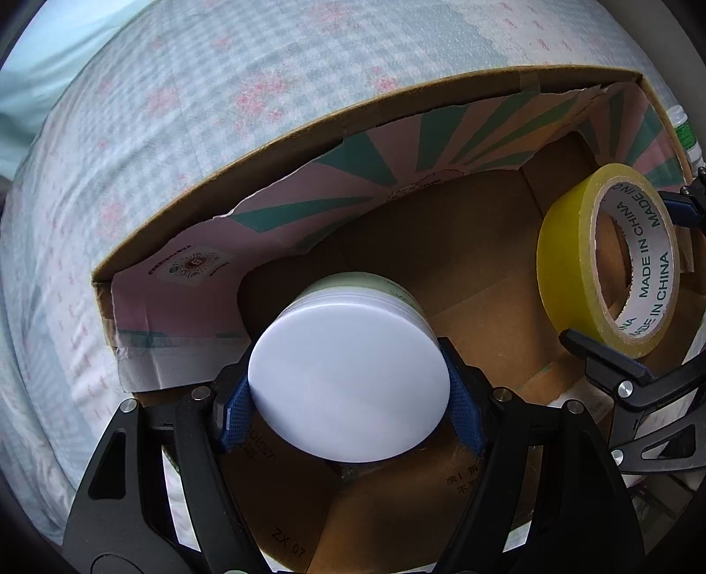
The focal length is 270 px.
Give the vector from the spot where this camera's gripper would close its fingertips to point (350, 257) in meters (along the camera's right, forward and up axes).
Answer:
(-0.001, 0.026, 0.042)

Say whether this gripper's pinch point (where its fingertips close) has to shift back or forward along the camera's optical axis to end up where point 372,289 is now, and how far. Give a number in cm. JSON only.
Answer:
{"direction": "back", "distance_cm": 4.1}

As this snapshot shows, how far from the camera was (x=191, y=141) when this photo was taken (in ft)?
0.538

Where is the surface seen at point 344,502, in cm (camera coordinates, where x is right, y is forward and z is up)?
(-0.5, 12.1, -14.1)

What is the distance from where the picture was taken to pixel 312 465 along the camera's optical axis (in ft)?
0.442

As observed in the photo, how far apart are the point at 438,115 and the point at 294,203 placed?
57 millimetres

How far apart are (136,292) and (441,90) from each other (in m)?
0.127

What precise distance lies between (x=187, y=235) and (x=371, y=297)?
0.204 feet

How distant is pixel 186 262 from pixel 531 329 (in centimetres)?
20.5

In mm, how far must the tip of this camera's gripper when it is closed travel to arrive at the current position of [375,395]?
52

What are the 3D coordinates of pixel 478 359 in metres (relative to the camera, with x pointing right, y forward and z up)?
(0.082, 0.157, -0.058)

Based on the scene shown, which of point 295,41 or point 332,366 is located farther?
point 295,41

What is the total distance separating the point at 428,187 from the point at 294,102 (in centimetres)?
10.9

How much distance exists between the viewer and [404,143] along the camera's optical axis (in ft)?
0.283

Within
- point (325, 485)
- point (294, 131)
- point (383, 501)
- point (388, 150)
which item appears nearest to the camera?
point (294, 131)

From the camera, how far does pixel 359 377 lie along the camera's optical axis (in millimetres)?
79

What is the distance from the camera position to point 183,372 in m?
0.090

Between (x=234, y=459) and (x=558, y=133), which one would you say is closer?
(x=234, y=459)

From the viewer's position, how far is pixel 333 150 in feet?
0.237

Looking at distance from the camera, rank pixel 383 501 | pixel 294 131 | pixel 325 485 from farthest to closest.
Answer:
pixel 325 485 → pixel 383 501 → pixel 294 131

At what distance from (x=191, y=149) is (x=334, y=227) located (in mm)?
134

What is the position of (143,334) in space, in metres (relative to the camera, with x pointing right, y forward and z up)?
(-0.081, 0.080, -0.025)

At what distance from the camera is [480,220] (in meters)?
0.155

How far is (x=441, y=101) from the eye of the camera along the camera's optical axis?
68 mm

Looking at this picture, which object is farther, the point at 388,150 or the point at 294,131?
the point at 388,150

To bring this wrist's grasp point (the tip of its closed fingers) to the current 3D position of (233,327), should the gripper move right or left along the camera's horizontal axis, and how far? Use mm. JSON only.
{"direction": "left", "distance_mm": 66}

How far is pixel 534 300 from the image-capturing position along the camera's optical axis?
155 mm
